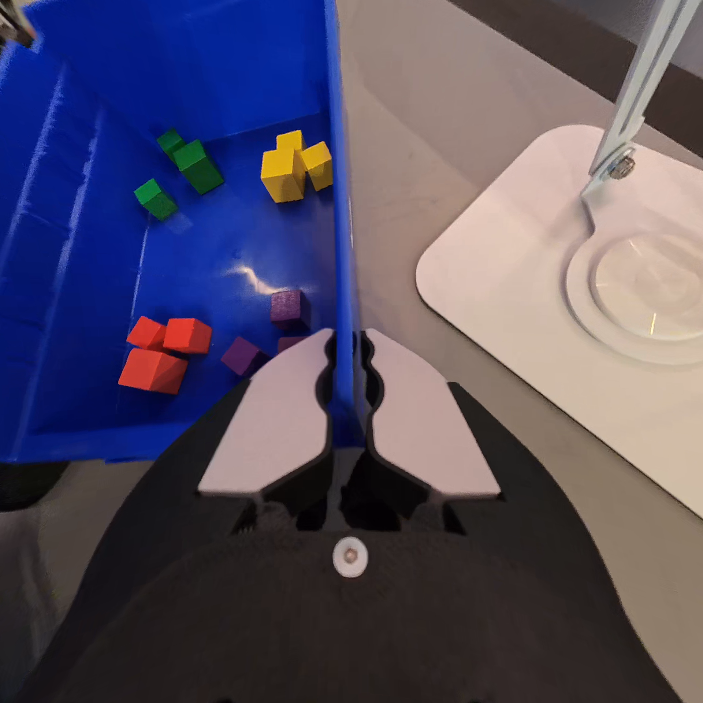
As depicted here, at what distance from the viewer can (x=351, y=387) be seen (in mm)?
100

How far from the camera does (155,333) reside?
0.670 ft

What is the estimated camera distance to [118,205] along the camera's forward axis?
237 mm

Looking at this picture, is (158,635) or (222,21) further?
(222,21)

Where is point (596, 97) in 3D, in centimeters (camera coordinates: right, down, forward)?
(17.5, -18.1, 21.0)

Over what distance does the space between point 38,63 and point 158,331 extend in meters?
0.193

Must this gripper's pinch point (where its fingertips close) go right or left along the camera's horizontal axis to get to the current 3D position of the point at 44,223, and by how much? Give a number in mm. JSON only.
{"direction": "left", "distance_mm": 195}

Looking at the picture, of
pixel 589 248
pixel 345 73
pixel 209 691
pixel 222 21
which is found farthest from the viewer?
pixel 345 73

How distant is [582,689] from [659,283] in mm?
200

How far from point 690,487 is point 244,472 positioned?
202mm

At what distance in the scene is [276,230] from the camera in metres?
0.232

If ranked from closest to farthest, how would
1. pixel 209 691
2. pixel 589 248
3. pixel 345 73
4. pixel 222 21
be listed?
pixel 209 691
pixel 589 248
pixel 222 21
pixel 345 73

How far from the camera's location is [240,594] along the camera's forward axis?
45 millimetres

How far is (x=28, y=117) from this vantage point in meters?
0.187

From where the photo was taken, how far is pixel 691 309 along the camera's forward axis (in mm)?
153

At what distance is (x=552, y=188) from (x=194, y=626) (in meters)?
0.262

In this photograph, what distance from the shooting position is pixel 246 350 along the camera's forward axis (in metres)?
0.187

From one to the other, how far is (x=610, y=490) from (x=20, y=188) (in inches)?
14.66

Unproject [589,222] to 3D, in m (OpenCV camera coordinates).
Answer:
(0.148, -0.080, 0.183)

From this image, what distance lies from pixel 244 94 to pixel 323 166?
0.106 meters

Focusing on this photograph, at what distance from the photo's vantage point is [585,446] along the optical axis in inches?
6.13

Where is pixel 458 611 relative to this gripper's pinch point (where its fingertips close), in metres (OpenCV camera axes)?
(0.016, 0.047, -0.100)

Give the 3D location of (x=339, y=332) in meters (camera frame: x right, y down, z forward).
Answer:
(-0.004, -0.007, 0.108)

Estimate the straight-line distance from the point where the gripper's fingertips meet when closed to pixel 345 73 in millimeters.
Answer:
274

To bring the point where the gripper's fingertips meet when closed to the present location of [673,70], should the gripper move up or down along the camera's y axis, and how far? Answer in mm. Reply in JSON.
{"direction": "up", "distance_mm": 186}

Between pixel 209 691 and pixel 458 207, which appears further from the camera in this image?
pixel 458 207

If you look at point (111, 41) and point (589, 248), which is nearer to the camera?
point (589, 248)
